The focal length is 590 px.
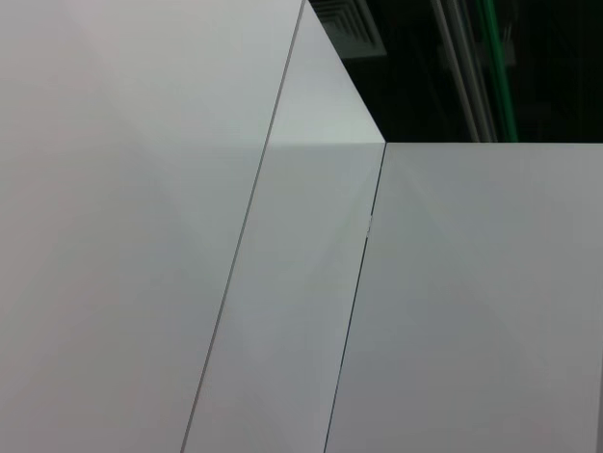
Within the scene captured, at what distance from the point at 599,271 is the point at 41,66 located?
0.785m

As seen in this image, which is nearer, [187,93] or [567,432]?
[187,93]

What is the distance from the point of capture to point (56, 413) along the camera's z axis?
401 mm

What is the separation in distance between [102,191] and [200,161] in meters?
0.121

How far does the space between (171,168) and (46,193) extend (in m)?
0.128

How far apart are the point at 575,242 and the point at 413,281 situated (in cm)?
24.0

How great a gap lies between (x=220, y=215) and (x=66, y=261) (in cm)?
18.6

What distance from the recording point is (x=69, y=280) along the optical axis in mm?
403

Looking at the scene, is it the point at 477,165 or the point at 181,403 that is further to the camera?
the point at 477,165

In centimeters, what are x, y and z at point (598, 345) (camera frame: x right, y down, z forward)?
(41.6, 16.7, 83.3)

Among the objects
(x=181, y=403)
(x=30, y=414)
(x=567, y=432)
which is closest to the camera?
(x=30, y=414)

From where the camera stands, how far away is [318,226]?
2.555 feet

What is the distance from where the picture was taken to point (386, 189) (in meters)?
0.968

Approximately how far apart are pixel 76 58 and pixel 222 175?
19.6cm

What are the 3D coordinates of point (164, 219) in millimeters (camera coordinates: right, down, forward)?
(-114, -6, 488)

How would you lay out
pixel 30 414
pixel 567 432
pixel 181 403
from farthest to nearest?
pixel 567 432, pixel 181 403, pixel 30 414

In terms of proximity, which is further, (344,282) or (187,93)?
(344,282)

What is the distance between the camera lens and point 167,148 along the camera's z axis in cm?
48.4

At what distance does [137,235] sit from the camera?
46.0cm

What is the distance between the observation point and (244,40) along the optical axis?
57.7 cm

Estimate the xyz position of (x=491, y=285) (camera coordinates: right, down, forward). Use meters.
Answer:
(0.285, 0.089, 0.887)

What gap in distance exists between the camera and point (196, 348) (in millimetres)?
549

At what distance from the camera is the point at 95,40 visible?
0.406 metres
